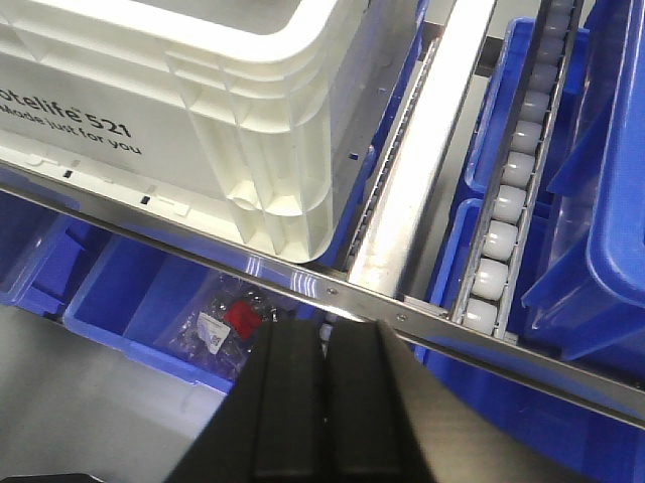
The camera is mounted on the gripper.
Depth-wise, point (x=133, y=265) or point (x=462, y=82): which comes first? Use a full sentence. Of point (x=462, y=82) and point (x=133, y=265), the one nearer the lens is point (x=462, y=82).
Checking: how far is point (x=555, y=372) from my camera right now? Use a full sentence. From where the picture was taken, point (x=555, y=372) is about 0.341 metres away.
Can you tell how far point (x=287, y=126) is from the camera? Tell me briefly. By my estimate, point (x=287, y=126) is 0.231 metres from the camera.
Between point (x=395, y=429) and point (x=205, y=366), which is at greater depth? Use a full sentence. Of point (x=395, y=429) and point (x=205, y=366), the one sitting further away is point (x=205, y=366).
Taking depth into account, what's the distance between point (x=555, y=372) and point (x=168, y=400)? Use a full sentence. Measured point to point, point (x=555, y=372) and point (x=168, y=400) are 0.814 metres apart.
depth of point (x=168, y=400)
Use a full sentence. The distance from the camera to point (x=168, y=400) comes out to 0.972 metres.
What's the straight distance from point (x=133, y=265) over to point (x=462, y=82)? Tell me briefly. Point (x=133, y=265) and point (x=462, y=82) sit about 0.659 metres from each other.
